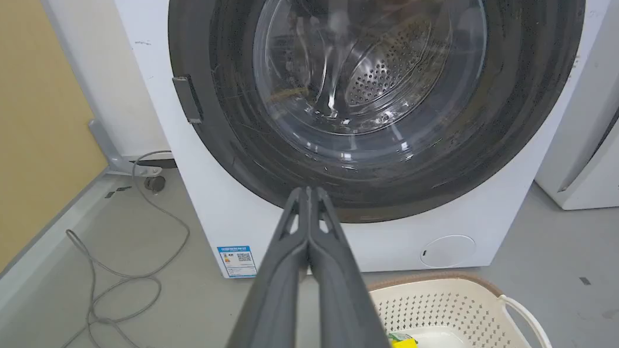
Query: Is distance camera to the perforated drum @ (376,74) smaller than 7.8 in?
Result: no
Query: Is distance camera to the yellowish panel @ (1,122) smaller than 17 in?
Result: no
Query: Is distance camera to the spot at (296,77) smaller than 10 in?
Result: no
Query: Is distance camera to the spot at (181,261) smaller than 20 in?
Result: no
